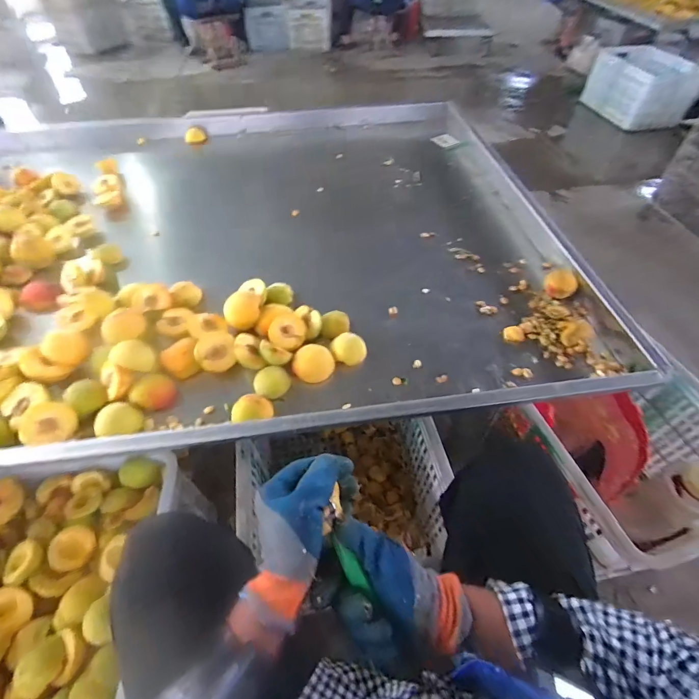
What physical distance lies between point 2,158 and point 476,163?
4.405 ft

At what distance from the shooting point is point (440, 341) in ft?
2.04

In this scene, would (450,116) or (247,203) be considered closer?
(450,116)

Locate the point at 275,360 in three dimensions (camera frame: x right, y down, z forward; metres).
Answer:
(-0.114, 0.017, 0.573)

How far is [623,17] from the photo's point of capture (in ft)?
6.45

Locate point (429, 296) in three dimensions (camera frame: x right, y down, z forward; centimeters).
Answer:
(15.0, -10.0, 70.4)

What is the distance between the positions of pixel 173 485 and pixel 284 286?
39.0 cm

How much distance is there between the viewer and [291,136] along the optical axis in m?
1.18

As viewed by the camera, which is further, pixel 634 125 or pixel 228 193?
pixel 634 125

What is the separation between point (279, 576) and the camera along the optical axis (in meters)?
0.32

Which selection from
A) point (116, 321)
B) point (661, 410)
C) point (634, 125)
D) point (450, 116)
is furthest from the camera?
point (634, 125)

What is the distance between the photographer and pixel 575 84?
208.3 cm

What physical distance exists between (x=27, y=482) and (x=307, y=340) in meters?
0.53

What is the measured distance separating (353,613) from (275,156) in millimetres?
1260

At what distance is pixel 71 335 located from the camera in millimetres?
597

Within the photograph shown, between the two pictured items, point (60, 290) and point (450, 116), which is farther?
point (450, 116)

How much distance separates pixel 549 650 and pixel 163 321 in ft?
2.07

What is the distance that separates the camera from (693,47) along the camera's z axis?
157.7 centimetres

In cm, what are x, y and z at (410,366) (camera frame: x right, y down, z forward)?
(9.8, 2.8, 60.5)

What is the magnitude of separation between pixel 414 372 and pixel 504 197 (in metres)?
0.57

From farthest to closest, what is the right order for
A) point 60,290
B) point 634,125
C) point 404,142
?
1. point 634,125
2. point 404,142
3. point 60,290

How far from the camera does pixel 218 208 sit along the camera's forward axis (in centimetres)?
131.0

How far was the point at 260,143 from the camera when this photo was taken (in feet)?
3.88
